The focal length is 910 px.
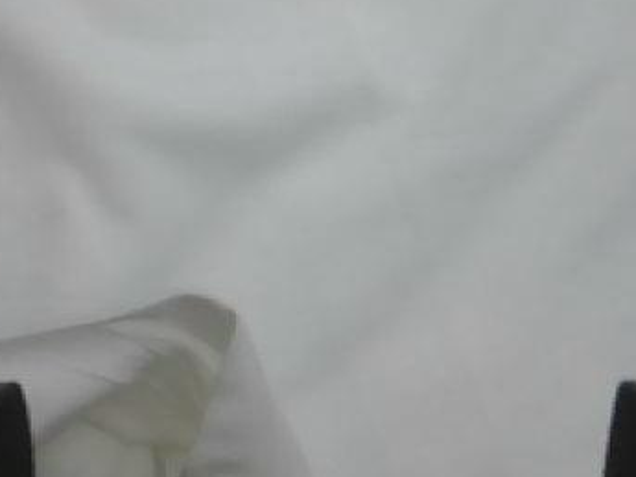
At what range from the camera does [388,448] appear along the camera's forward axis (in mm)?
221

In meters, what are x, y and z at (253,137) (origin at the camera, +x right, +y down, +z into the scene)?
(-0.015, -0.023, 0.204)

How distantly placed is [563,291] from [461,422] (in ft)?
0.132

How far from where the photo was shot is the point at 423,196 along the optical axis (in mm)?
213

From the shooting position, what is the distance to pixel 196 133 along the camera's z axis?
0.663ft

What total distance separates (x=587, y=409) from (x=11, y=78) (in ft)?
0.512

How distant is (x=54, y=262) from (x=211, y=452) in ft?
0.183

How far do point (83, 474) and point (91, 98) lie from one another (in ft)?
0.272

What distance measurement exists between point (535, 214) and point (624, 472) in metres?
0.110

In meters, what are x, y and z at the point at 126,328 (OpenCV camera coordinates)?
(-0.043, 0.020, 0.203)

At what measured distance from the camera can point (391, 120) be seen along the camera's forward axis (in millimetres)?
209

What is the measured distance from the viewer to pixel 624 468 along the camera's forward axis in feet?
0.378

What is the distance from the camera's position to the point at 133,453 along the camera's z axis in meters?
0.208

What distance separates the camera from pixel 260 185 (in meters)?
0.206

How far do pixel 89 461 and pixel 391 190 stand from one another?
0.091 metres

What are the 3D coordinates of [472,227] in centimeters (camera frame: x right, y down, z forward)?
(3.7, -0.3, 21.7)

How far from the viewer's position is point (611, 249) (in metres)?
0.223

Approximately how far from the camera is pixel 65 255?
0.664 feet
